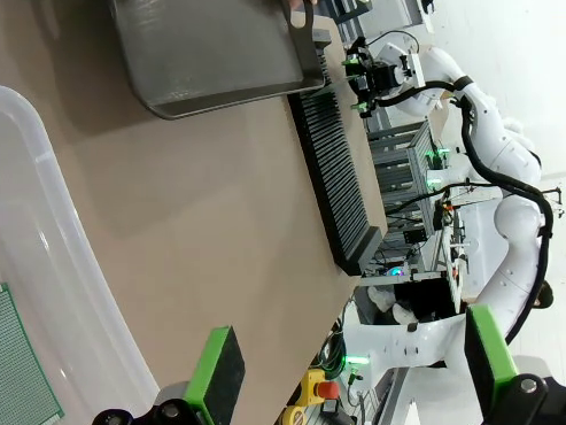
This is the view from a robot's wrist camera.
foreground pick, the box at (87, 334) vs pixel (144, 144): the box at (87, 334)
pixel (74, 121) depth: 346 millimeters
nearest to cam (pixel (411, 18)|pixel (138, 13)): pixel (138, 13)
camera-to-pixel (322, 36) distance: 826 millimeters
line length pixel (144, 144) to pixel (411, 18): 3512 millimeters
true distance pixel (138, 13) to the box at (87, 334): 289 millimeters
